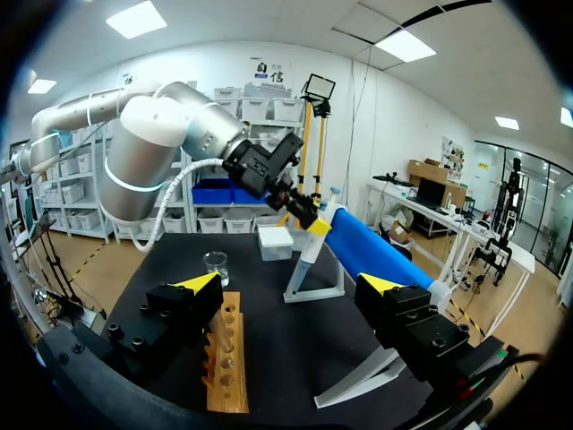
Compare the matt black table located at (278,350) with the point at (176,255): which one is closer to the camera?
the matt black table located at (278,350)
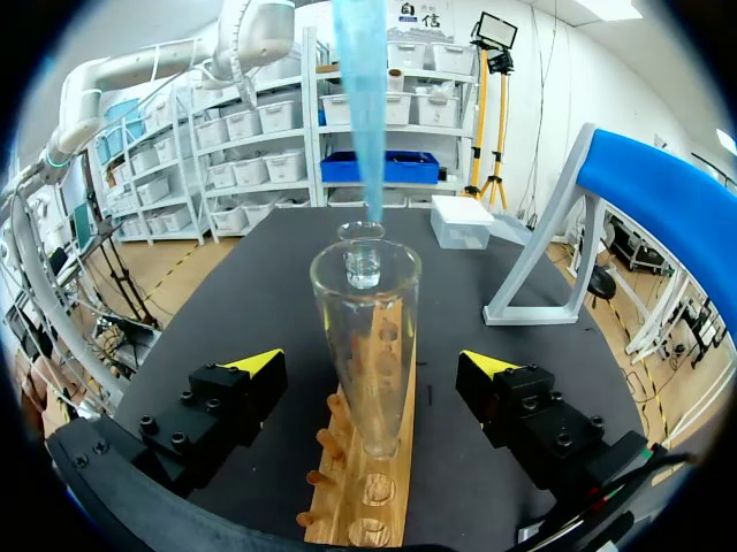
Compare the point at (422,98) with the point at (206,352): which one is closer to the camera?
the point at (206,352)
